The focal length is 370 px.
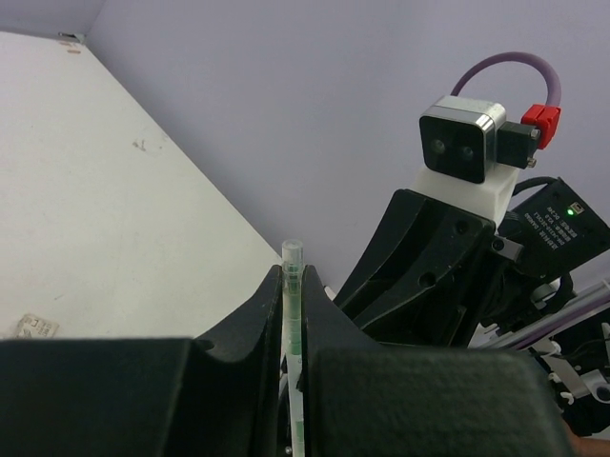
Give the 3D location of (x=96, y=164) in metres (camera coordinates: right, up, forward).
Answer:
(-0.326, 0.102, 0.560)

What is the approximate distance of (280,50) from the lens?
2.232ft

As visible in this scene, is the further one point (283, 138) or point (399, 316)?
point (283, 138)

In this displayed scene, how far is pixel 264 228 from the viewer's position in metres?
0.803

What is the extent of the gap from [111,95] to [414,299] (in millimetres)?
726

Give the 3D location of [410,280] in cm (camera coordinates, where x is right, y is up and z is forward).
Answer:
(5.0, -2.5, 18.9)

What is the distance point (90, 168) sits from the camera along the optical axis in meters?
0.545

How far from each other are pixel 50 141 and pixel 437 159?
54.6 cm

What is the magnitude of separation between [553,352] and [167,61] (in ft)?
3.192

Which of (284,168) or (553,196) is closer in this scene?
(553,196)

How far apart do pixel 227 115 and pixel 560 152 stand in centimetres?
60.6

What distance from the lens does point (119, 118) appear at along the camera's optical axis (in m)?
0.670

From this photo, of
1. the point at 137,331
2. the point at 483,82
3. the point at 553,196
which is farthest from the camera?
the point at 483,82

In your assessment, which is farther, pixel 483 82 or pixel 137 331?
pixel 483 82

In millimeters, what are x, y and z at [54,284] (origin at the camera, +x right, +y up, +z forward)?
(-282, -58, 404)

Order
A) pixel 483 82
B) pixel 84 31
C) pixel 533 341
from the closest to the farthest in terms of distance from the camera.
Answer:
pixel 483 82
pixel 533 341
pixel 84 31

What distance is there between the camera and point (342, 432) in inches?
1.26

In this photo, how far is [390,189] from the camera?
706 millimetres

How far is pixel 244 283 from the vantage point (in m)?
0.633

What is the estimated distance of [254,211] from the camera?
79.7cm

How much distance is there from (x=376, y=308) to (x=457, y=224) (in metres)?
0.063

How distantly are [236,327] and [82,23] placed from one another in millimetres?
905

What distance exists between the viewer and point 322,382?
0.034 metres
